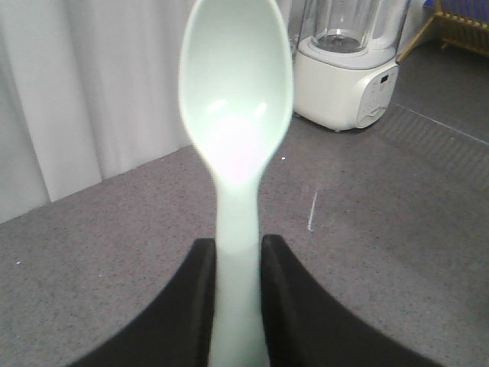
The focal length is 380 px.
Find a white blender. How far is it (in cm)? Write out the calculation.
Pixel: (345, 72)
Edges: (297, 52), (398, 69)
Span in the image = sqrt((398 - 297)^2 + (69 - 52)^2) = 102 px
Actual span ≈ 22.1 cm
Distance = focal length * actual span / span in the image = 380 * 22.1 / 102 = 82.3 cm
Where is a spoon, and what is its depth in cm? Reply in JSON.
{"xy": [234, 78], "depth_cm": 15.4}
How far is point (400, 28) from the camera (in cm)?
81.8
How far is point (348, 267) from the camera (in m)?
0.58
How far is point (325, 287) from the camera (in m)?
0.55
